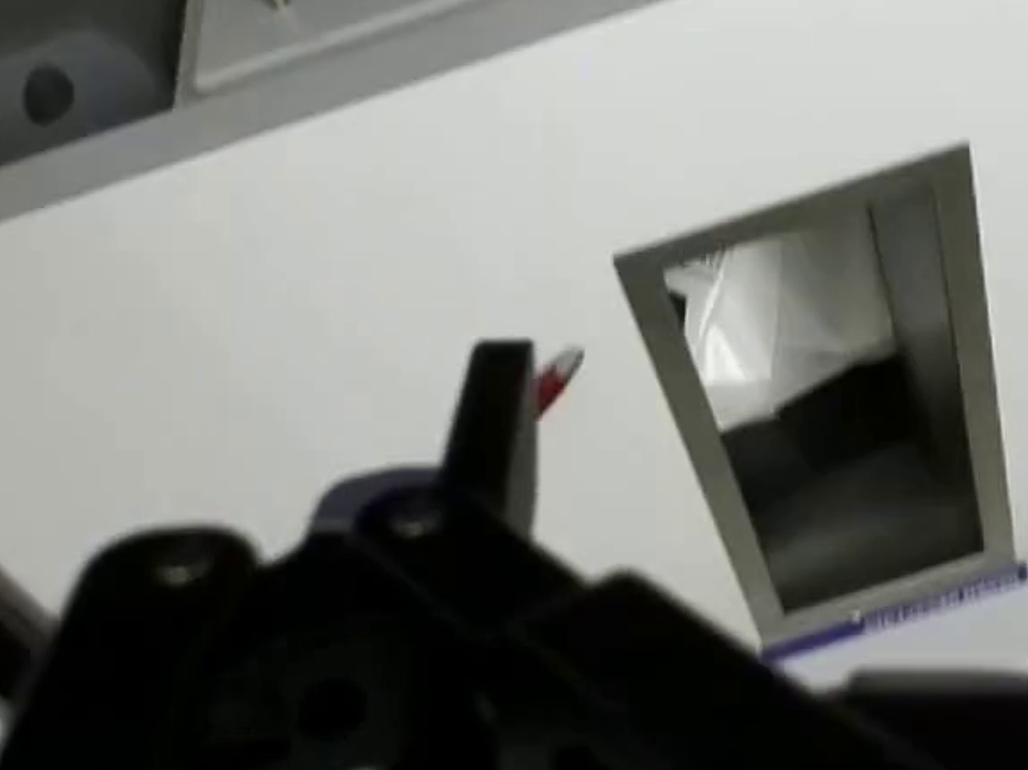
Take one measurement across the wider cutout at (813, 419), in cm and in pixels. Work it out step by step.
Physical size: about 16.7 cm
Opposite edges: (689, 461), (993, 361)
Size in pixels = sqrt((993 - 689)^2 + (461 - 361)^2) = 320 px
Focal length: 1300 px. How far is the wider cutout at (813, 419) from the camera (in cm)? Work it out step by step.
Distance from the camera = focal length * physical size / size in pixels = 1300 * 16.7 / 320 = 67.8 cm
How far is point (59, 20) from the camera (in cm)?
67.4
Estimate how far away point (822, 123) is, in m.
0.55
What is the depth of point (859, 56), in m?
0.53
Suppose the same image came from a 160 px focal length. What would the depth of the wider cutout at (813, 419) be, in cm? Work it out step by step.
Distance from the camera = focal length * physical size / size in pixels = 160 * 16.7 / 320 = 8.3 cm
